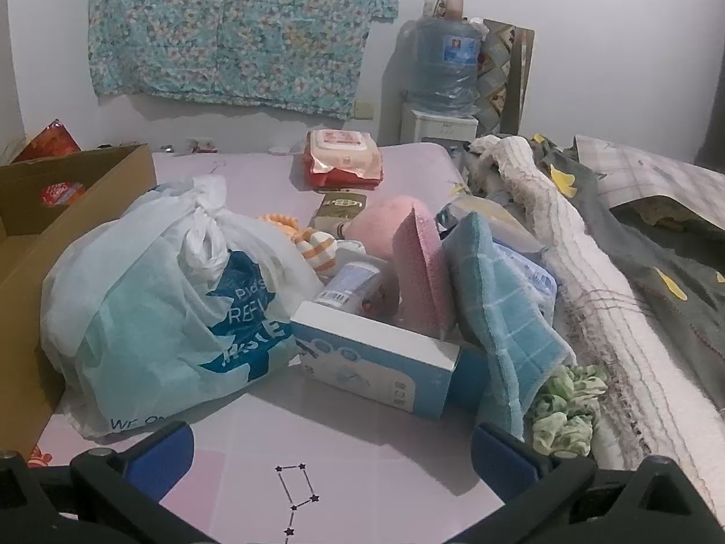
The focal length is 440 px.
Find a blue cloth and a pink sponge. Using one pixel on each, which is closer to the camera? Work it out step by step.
Blue cloth: pixel (281, 39), depth ≈ 145.6 cm
Pink sponge: pixel (419, 265), depth ≈ 27.9 cm
Comparison: 27.9 < 145.6
Closer to the camera: pink sponge
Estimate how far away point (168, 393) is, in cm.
26.5
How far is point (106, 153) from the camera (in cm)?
43.0
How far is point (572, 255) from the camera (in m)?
0.396
